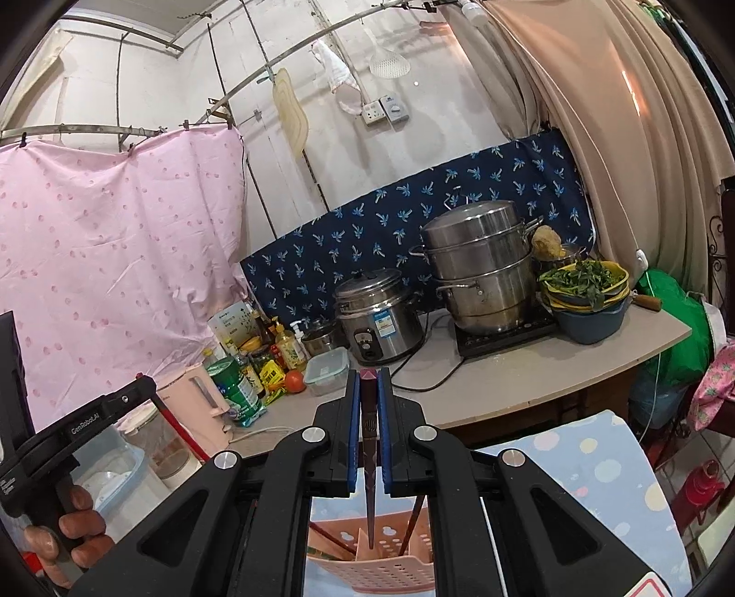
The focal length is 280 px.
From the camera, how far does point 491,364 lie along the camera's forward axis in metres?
0.659

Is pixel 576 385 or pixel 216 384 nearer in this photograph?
pixel 576 385

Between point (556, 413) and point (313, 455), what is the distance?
2.591 ft

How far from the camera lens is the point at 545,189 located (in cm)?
79.3

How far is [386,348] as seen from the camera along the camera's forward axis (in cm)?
85.3

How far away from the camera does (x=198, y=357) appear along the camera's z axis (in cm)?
89.9

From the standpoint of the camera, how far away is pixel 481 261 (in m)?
0.631

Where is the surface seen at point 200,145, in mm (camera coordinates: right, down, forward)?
(-728, -702, 913)

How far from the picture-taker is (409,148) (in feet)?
3.295

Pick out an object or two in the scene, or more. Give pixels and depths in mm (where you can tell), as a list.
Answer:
- blue dotted cloth (593, 455): 313 mm
- dark brown chopstick (370, 478)

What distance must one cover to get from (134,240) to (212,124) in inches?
25.30

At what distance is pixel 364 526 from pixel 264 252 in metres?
1.120

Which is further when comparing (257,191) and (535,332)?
(257,191)

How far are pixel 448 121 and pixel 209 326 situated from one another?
1278mm

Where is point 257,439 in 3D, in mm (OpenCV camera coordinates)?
(-301, 351, 663)

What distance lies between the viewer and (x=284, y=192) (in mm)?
1163

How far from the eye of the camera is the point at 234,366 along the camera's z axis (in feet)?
2.609

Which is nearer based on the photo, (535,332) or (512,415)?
(512,415)
